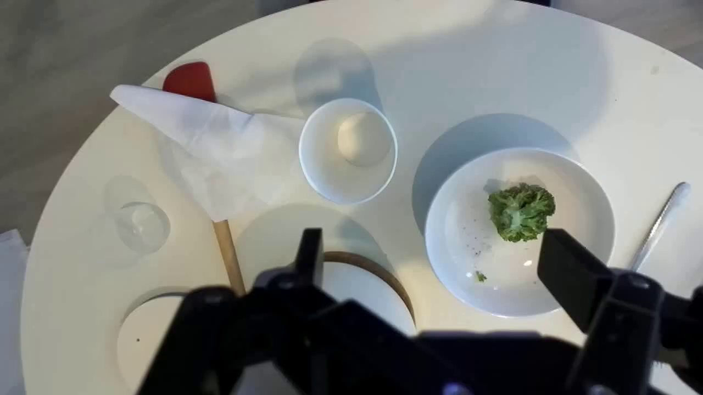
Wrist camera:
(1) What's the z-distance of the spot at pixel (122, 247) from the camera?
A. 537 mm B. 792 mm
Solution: A
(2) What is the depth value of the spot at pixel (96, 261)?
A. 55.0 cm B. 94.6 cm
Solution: A
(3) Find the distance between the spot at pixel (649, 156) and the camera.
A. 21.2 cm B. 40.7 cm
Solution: B
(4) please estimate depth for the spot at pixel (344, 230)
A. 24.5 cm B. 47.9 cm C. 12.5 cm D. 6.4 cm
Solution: B
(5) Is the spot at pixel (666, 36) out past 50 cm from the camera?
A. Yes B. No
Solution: A
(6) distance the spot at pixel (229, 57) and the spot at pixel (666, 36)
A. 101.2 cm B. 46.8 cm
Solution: A
